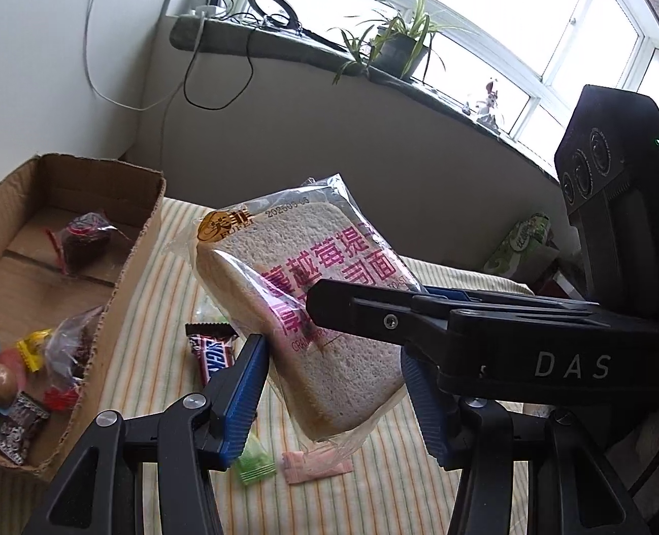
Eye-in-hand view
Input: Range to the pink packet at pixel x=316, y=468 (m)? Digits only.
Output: 0.174
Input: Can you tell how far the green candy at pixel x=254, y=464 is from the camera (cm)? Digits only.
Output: 16.2
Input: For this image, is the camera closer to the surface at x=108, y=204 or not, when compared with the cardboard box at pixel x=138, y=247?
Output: No
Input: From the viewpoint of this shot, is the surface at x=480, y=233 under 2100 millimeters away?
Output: Yes
